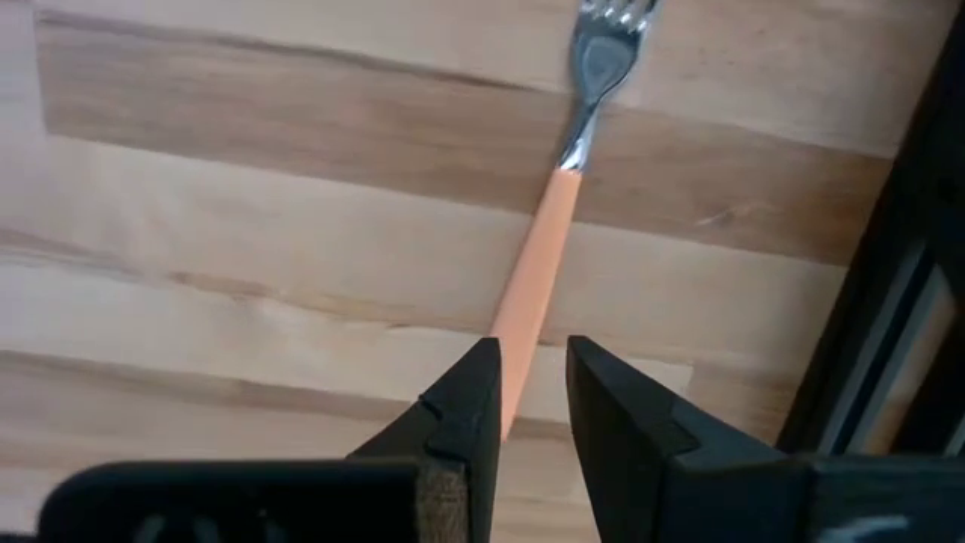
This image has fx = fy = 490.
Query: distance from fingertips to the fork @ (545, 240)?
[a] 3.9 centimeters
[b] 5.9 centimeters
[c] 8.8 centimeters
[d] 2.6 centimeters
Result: [c]
